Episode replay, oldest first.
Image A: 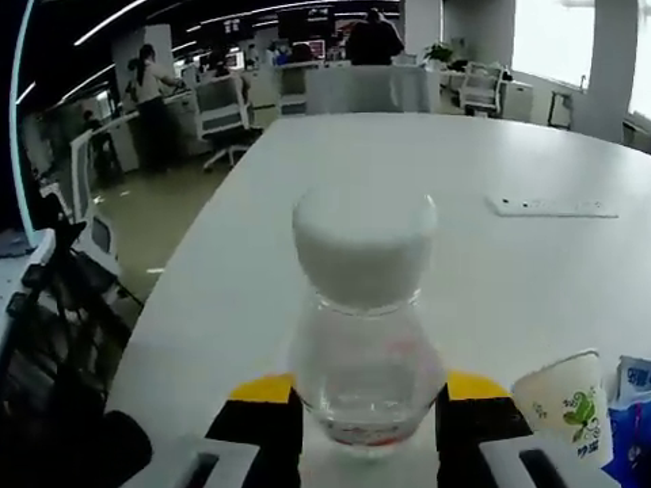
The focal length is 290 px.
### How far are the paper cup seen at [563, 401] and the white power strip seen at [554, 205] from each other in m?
0.37

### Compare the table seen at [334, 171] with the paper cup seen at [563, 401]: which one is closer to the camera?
paper cup

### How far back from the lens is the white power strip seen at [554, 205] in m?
0.35

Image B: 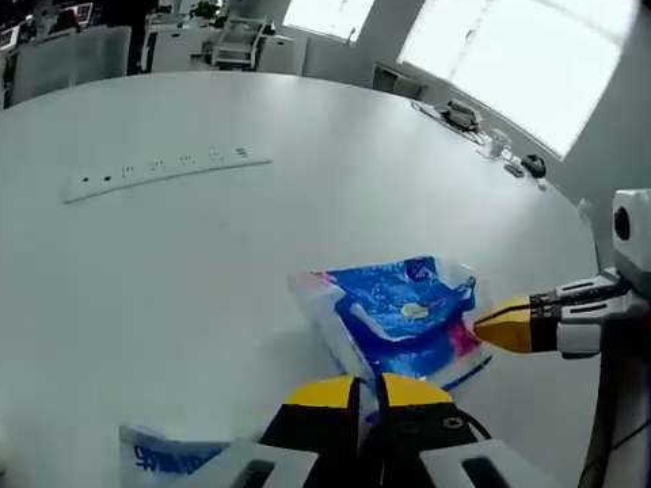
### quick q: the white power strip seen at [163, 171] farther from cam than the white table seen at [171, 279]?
yes

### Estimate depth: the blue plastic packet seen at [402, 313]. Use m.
0.17

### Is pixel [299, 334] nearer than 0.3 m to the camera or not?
yes

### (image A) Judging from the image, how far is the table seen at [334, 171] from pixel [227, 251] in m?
0.24

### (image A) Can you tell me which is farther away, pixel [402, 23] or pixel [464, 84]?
pixel [402, 23]

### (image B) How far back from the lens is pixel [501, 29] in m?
1.51

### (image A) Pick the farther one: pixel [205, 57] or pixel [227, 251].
pixel [205, 57]

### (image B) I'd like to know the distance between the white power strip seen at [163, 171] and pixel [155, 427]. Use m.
0.29

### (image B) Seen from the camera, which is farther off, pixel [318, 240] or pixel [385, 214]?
pixel [385, 214]

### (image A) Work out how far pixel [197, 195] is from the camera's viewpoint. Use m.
2.26

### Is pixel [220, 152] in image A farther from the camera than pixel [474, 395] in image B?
yes

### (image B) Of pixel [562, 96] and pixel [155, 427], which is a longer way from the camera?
pixel [562, 96]

